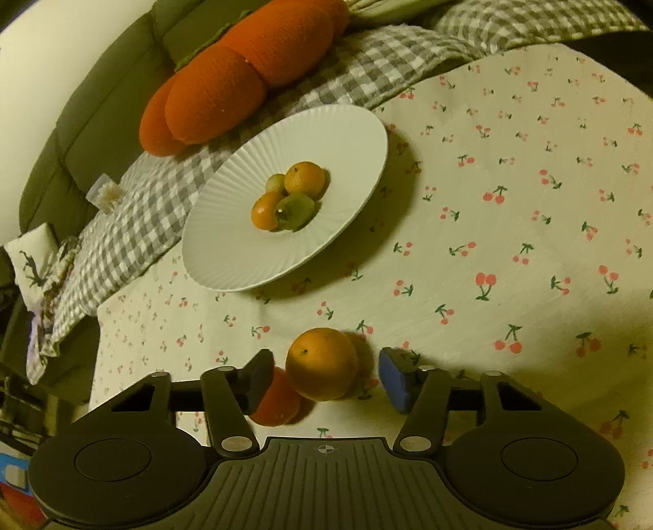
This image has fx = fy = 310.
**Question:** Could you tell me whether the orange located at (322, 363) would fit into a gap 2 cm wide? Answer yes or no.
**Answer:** no

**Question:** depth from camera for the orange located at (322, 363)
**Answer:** about 14.7 cm

